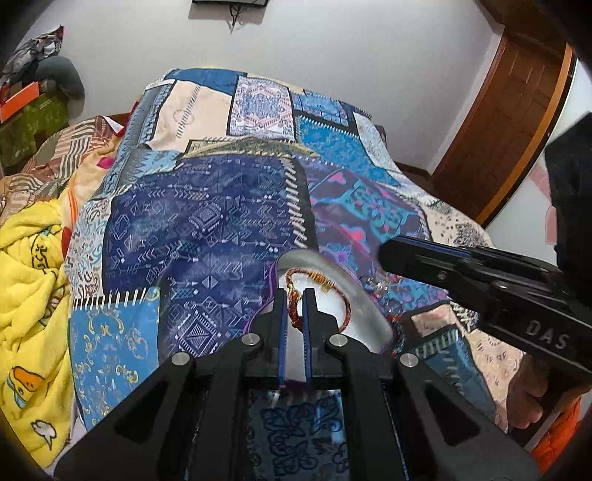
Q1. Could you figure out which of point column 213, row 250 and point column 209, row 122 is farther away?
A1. point column 209, row 122

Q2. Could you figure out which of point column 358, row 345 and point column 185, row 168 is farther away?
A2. point column 185, row 168

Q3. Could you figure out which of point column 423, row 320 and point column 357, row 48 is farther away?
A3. point column 357, row 48

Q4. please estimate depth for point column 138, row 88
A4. 86.4 centimeters

